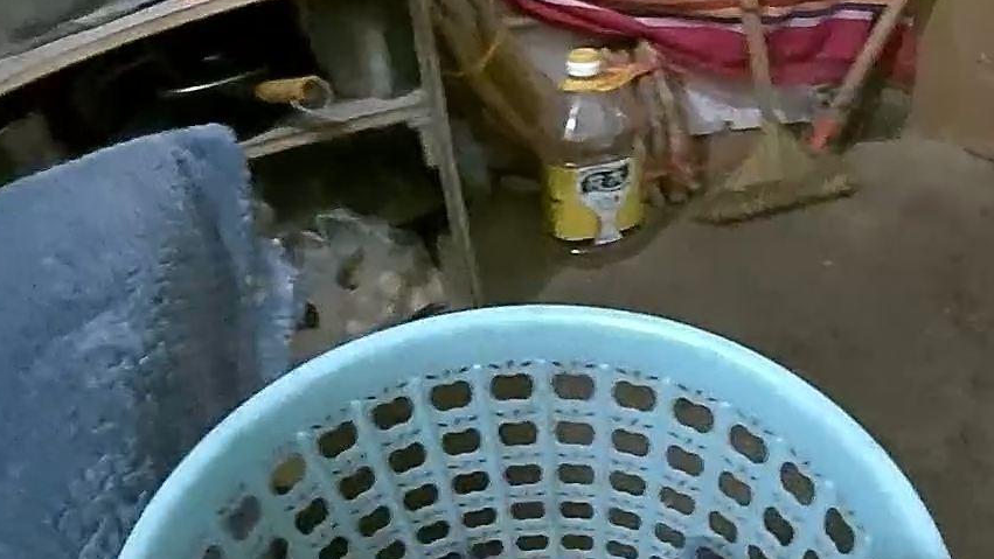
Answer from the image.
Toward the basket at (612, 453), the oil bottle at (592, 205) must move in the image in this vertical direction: down.
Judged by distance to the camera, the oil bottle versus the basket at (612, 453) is farther.
